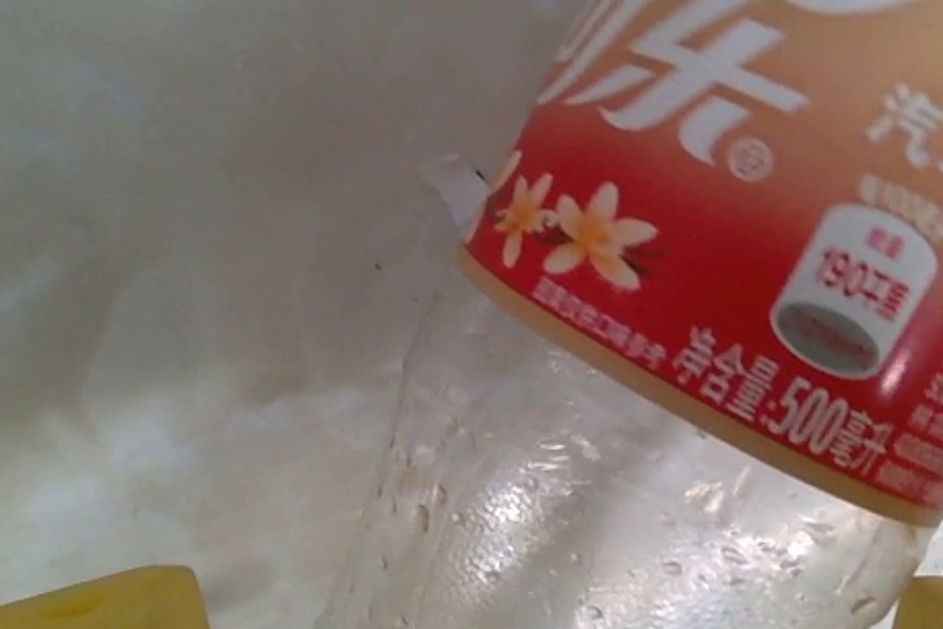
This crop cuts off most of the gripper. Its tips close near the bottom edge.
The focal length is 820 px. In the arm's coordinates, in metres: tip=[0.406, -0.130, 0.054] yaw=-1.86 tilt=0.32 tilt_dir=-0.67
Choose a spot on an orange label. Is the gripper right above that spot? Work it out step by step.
Orange label: pixel (834, 153)
Going straight down, the gripper lands at: (520, 487)
Offset right in the image ≈ 0.022 m
Offset up in the image ≈ 0.051 m
Image right, in the arm's axes = (cos(yaw), sin(yaw)) = (cos(-1.86), sin(-1.86)) = (-0.285, -0.958)
Image up, in the arm's axes = (-sin(yaw), cos(yaw)) = (0.958, -0.285)
Move = offset right × image right + offset up × image up = 0.022 × (-0.285, -0.958) + 0.051 × (0.958, -0.285) = (0.043, -0.036) m
Goal = tip + move = (0.406, -0.130) + (0.043, -0.036) = (0.449, -0.166) m
Distance to move = √(0.043² + (-0.036)²) = 0.056 m
Lined up (within 0.02 m)? 0.056 ≥ 0.02, so no
